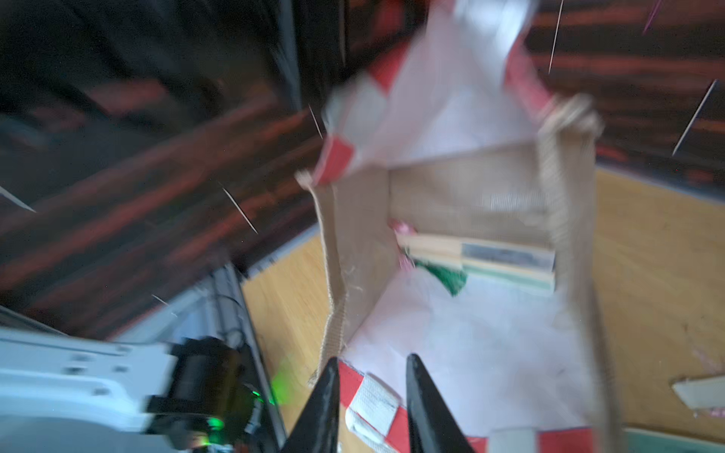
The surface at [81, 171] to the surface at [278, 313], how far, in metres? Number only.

0.362

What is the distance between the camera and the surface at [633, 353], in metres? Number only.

0.290

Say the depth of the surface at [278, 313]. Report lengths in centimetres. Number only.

44.8

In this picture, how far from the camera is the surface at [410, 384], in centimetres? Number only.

8.7

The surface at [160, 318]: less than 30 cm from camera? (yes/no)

No

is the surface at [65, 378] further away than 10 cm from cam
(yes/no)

Yes

